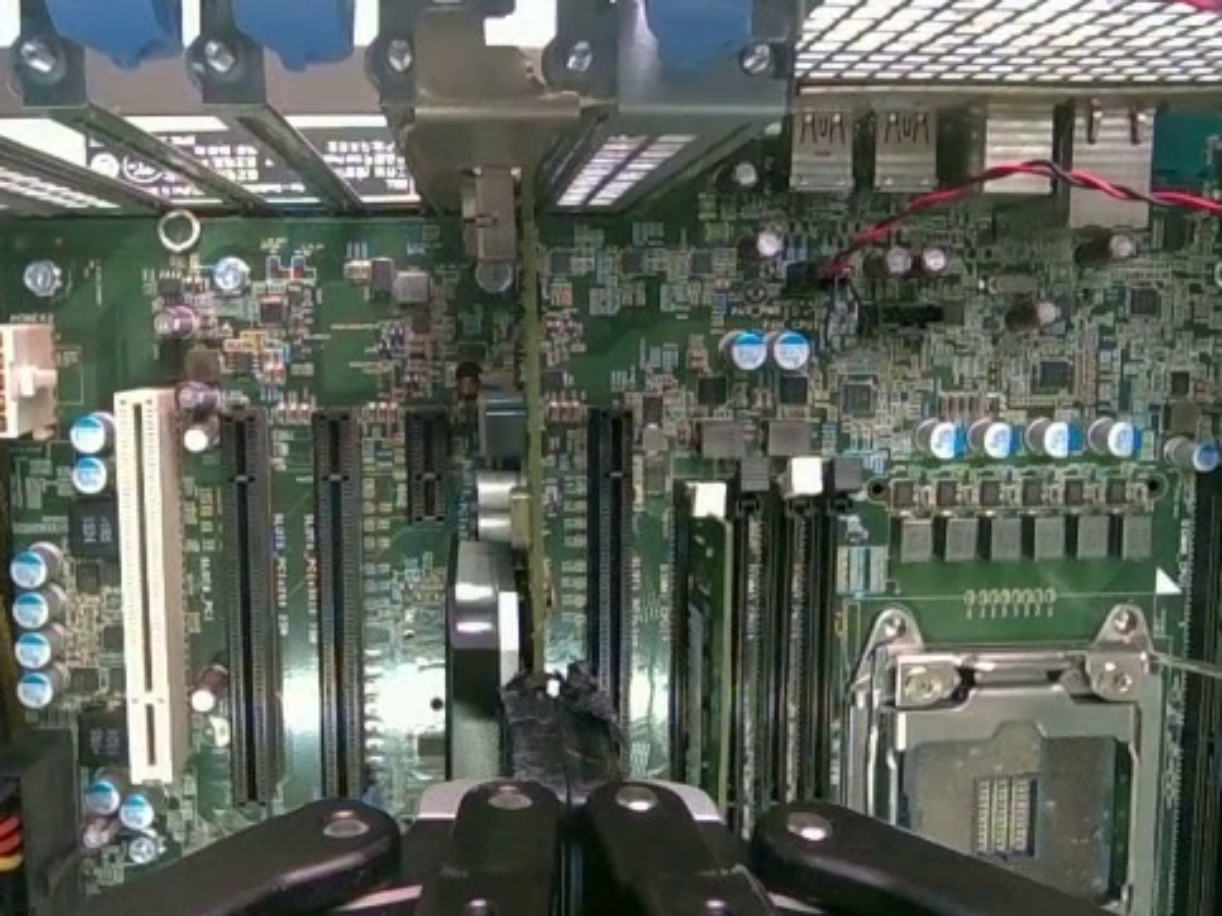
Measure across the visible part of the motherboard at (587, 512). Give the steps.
Actual span ≈ 27.5 cm
Edges: (12, 493), (1198, 533)
Span in the image = √((1198 - 12)² + (533 - 493)²) = 1187 px
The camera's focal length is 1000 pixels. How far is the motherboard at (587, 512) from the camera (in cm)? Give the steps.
Distance from the camera = focal length · actual span / span in the image = 1000 · 27.5 / 1187 = 23.2 cm
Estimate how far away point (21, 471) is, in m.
0.222
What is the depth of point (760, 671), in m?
0.231
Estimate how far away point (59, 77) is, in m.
0.112
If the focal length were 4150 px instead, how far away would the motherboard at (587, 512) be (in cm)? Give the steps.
Distance from the camera = focal length · actual span / span in the image = 4150 · 27.5 / 1187 = 96.1 cm
